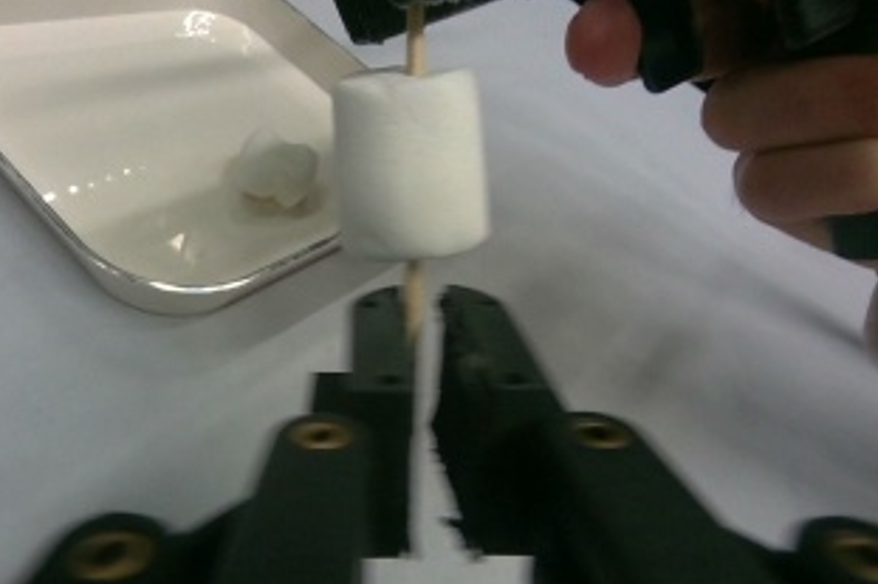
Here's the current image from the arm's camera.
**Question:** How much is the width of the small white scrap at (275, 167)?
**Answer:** 2.6 centimetres

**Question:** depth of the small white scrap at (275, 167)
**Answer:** 20.0 centimetres

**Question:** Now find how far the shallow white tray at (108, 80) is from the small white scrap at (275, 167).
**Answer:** 7.3 centimetres

